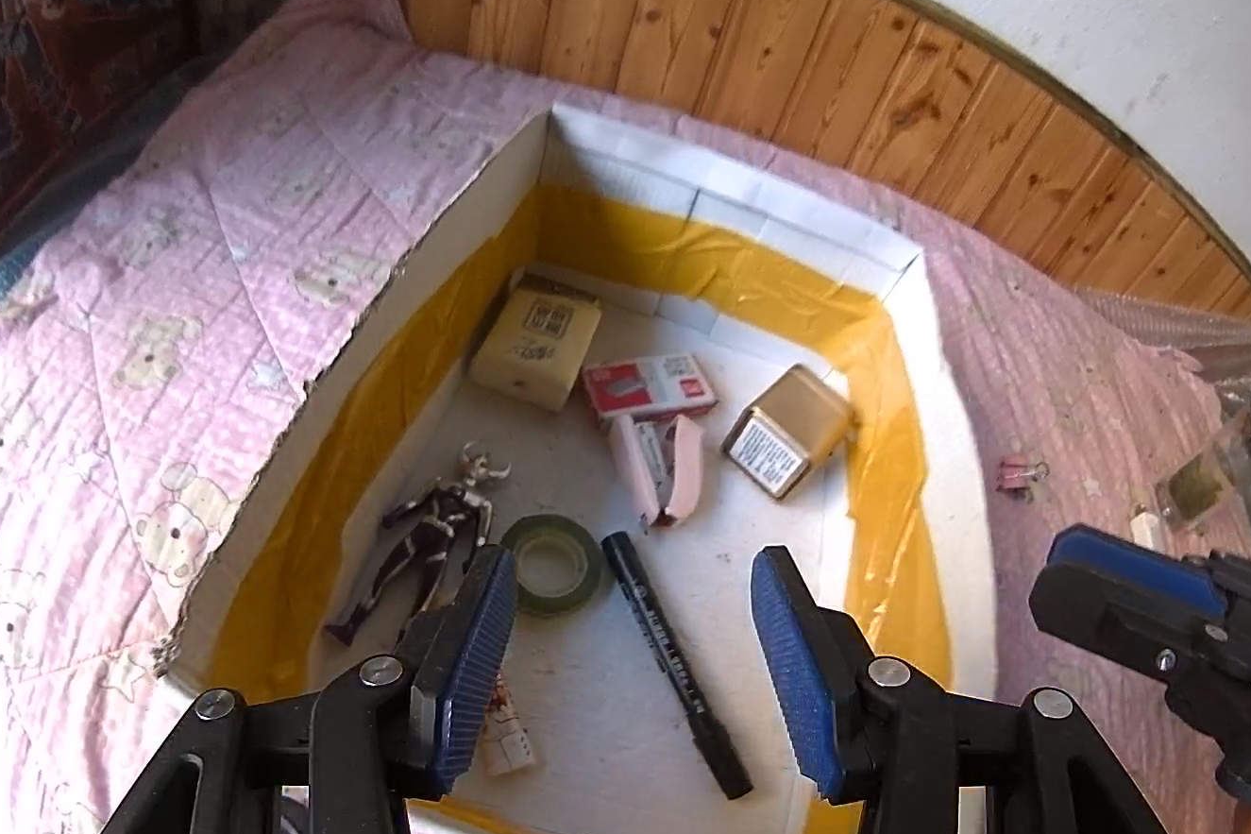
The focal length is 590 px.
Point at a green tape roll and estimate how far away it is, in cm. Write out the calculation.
Location: (549, 547)
Endpoints: (542, 514), (568, 610)
Apparent size = √((568 - 542)² + (610 - 514)²) = 99 px
Physical size ≈ 4.6 cm
Depth = focal length · physical size / apparent size = 590 · 4.6 / 99 = 27.4 cm
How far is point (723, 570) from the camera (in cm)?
28.0
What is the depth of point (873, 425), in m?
0.296
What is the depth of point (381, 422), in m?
0.214
